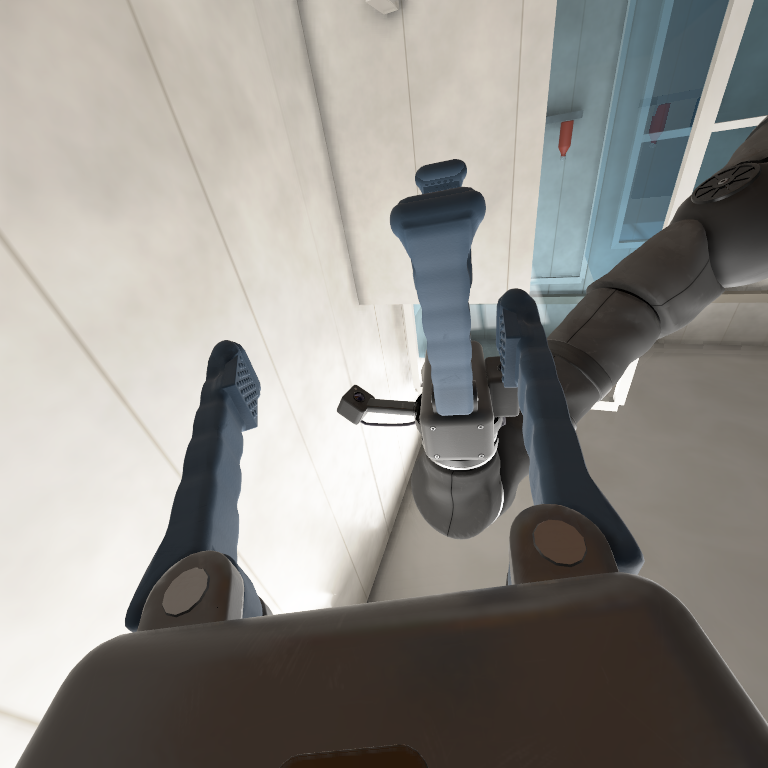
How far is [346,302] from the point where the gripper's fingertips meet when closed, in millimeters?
764

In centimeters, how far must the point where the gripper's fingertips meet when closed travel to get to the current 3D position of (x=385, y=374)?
104.9

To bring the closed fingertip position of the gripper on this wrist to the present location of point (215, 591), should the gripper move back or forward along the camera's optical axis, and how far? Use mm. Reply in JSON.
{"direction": "back", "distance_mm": 106}

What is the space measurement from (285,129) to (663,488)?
1.78m

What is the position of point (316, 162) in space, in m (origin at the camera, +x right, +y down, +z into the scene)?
(-0.145, -0.477, 0.734)

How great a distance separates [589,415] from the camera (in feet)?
5.86

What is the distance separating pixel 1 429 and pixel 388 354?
100.8cm

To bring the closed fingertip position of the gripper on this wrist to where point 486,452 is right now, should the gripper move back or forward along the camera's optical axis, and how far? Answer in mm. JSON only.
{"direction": "forward", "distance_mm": 55}

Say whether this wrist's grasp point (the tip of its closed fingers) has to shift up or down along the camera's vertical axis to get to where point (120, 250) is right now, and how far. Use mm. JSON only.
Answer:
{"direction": "up", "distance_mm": 131}

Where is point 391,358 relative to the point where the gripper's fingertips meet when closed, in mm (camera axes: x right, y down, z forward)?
(34, -74, 1095)

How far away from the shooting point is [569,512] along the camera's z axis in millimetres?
71

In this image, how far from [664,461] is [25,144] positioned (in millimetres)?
2036

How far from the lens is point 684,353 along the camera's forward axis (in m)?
2.08

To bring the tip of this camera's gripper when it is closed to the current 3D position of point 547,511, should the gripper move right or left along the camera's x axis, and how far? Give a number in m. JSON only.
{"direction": "right", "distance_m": 0.041}

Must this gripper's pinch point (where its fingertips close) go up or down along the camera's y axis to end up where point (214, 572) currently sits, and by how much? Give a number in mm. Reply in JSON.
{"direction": "down", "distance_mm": 62}

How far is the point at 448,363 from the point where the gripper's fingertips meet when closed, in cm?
4.2

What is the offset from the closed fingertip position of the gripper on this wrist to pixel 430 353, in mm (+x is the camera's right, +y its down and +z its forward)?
(30, 6, 1)

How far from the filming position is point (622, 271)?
0.31 metres

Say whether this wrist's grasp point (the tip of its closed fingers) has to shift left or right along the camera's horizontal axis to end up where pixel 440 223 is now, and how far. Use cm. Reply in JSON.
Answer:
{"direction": "right", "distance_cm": 2.7}

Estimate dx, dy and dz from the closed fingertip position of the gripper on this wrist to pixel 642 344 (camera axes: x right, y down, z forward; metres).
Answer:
(0.233, -0.013, 0.123)
